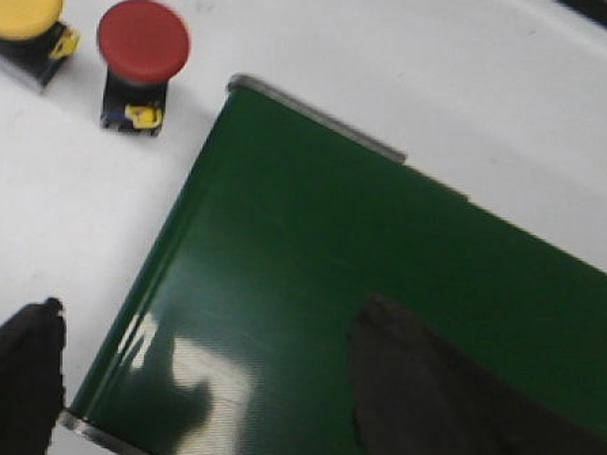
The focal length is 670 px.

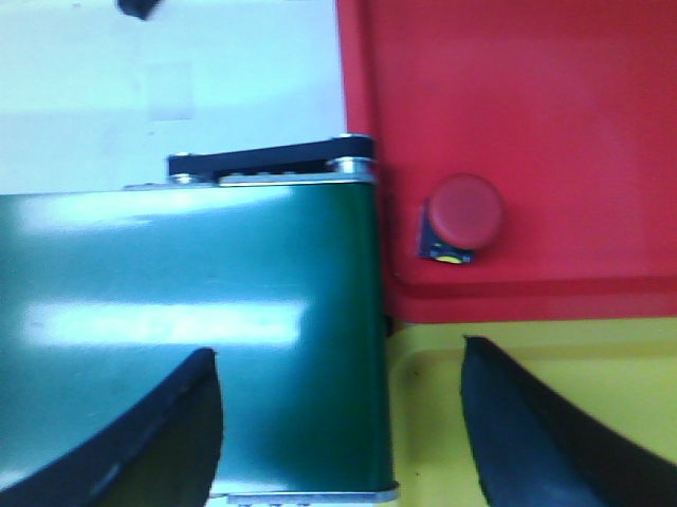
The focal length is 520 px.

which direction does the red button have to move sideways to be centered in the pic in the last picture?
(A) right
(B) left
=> (B)
